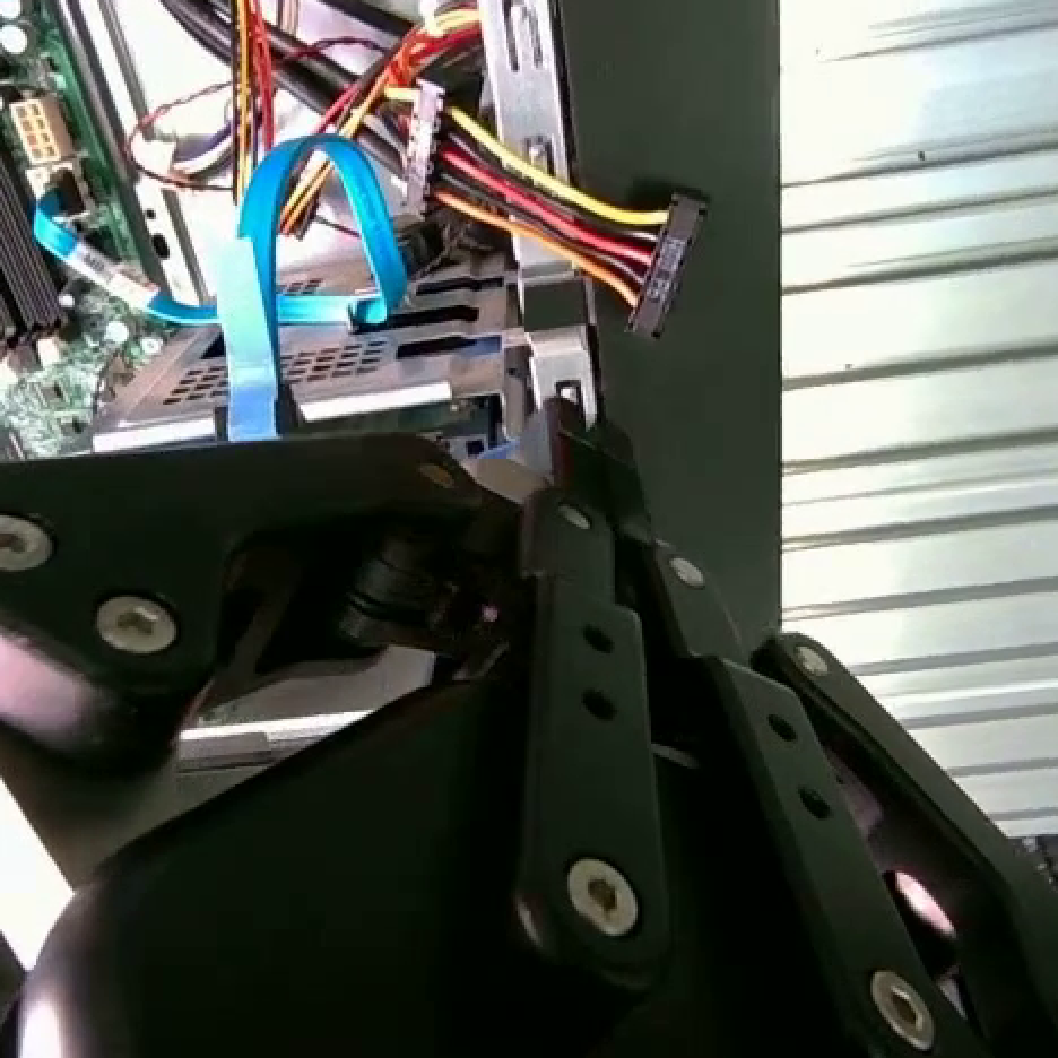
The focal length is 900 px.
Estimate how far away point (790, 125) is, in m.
0.318
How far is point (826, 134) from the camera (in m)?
0.319
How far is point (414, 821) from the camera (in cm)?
7.3
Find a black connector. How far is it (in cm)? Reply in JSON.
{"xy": [683, 213], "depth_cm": 15.0}
